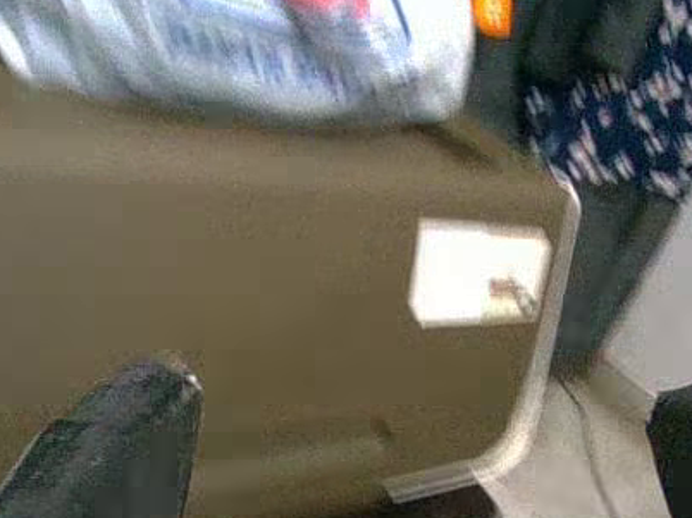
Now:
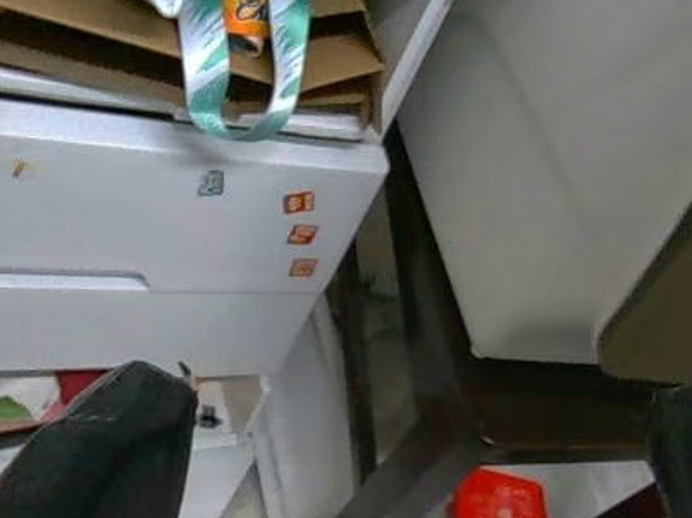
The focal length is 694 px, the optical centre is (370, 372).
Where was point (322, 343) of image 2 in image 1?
out of view
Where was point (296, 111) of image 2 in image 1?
out of view
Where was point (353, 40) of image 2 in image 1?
out of view
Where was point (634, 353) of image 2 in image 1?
out of view
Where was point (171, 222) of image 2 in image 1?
out of view
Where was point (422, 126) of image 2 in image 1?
out of view
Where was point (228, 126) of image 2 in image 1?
out of view
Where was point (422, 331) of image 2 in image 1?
out of view
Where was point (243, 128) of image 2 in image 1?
out of view
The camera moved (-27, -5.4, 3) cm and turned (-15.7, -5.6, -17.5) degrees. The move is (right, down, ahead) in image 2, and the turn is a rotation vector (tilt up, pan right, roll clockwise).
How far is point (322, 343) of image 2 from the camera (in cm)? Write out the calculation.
In image 1: out of view, so can't triangulate
Depth by eye ~ 71.5 cm
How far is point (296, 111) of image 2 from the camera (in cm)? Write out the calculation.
In image 1: out of view, so can't triangulate
Depth by eye ~ 40.1 cm
